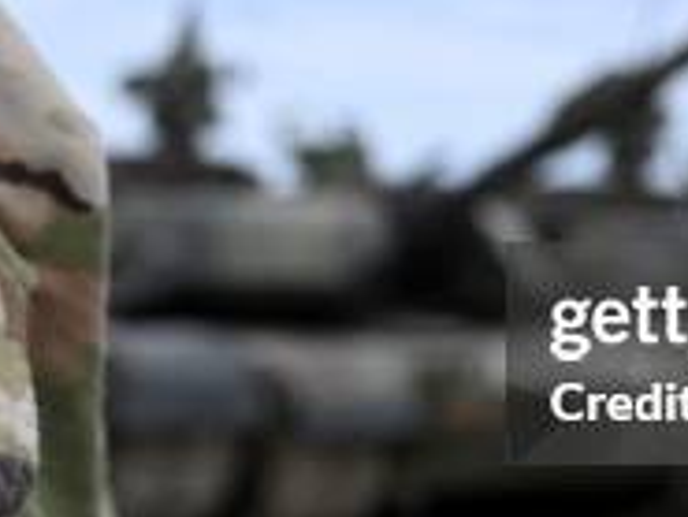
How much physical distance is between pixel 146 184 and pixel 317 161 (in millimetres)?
1659

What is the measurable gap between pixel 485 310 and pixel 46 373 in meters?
7.60

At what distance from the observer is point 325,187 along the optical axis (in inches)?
349

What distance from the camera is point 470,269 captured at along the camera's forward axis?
8289 millimetres

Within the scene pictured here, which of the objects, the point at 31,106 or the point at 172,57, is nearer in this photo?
the point at 31,106

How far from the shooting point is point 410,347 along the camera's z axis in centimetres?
714

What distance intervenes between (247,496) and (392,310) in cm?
229

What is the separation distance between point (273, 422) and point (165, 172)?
2003 millimetres

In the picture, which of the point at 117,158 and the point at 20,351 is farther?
the point at 117,158

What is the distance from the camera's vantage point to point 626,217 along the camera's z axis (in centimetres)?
924

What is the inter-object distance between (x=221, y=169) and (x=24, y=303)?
7490 millimetres

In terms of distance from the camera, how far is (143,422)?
19.4 feet

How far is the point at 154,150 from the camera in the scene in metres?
8.41

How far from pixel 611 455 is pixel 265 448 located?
61.1 inches

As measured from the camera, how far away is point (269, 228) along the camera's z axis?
751cm

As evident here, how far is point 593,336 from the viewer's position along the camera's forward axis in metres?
1.96

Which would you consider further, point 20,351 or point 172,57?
point 172,57

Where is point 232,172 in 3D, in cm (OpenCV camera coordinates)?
(-53, -41, 831)

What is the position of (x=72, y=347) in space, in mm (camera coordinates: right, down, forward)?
(-143, 47, 920)

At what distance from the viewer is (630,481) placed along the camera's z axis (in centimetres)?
787

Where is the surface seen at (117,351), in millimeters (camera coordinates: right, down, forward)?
(-785, 320, 6040)
